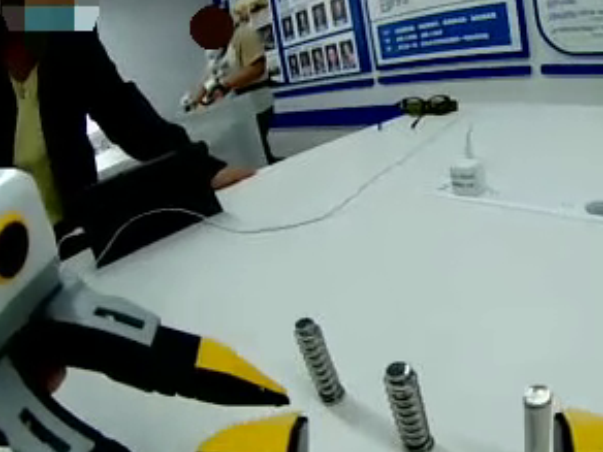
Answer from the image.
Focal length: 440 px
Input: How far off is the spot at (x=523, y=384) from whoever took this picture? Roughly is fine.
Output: Roughly 21 cm
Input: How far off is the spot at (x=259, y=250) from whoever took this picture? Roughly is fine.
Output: Roughly 52 cm
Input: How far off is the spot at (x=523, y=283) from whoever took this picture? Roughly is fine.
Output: Roughly 30 cm
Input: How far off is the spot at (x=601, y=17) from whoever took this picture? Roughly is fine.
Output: Roughly 151 cm
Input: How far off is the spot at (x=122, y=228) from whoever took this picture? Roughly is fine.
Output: Roughly 64 cm
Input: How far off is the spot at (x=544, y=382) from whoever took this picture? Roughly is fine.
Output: Roughly 21 cm
